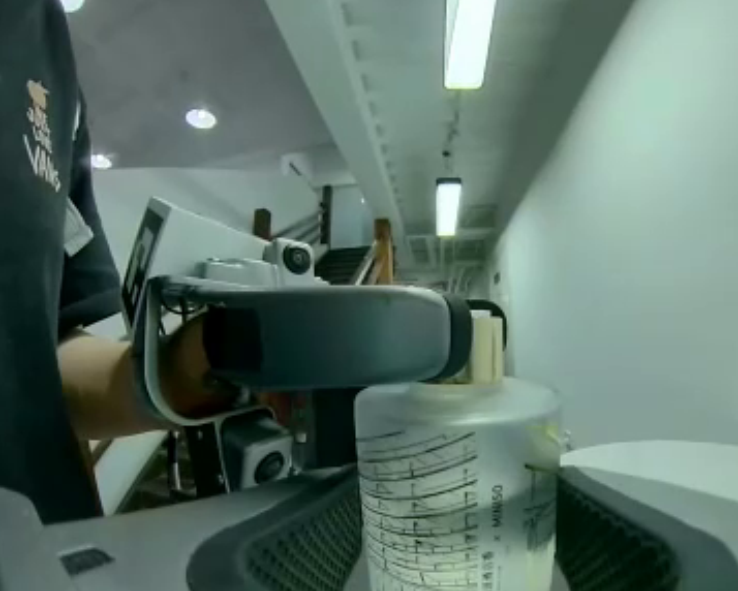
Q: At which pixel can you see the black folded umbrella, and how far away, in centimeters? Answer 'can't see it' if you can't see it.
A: can't see it
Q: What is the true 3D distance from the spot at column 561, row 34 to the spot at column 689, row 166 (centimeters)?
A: 140
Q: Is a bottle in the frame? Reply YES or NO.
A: YES
